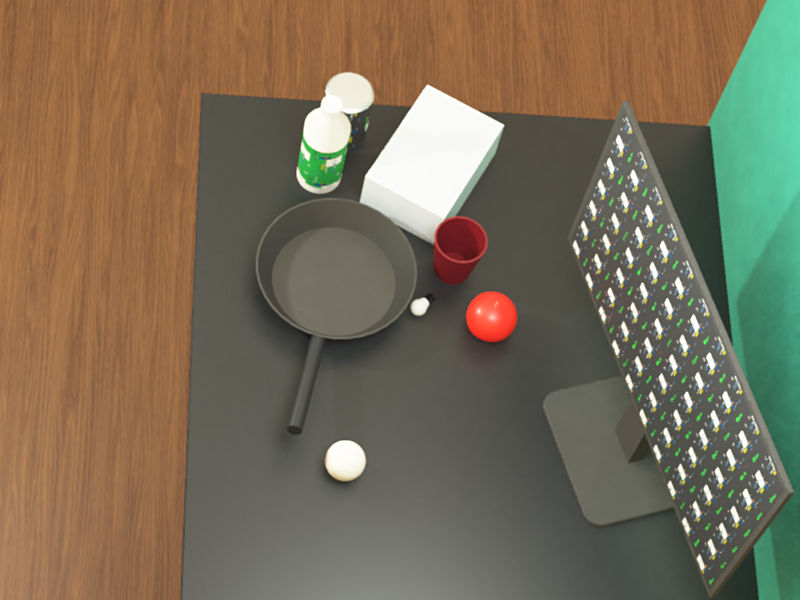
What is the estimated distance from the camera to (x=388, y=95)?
412.2cm

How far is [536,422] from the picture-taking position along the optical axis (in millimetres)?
2995

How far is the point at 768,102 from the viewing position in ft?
9.803

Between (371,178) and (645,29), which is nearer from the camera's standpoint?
(371,178)

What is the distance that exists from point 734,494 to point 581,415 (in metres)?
0.441

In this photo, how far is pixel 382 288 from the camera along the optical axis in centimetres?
306.4

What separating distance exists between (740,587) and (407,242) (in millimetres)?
702

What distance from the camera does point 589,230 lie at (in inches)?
114.11

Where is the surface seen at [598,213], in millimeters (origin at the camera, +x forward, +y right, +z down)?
(2851, 277, -121)

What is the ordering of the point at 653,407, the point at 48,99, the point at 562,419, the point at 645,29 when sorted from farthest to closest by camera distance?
the point at 645,29 → the point at 48,99 → the point at 562,419 → the point at 653,407

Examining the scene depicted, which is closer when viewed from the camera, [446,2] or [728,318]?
[728,318]

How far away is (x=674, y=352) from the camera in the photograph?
2689 millimetres

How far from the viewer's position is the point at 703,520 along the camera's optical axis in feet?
8.896

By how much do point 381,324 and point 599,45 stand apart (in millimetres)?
1441

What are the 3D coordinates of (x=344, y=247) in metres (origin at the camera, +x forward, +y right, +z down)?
(3.089, -0.084, -0.079)

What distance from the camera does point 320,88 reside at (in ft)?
13.478

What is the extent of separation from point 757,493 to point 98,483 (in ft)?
4.867
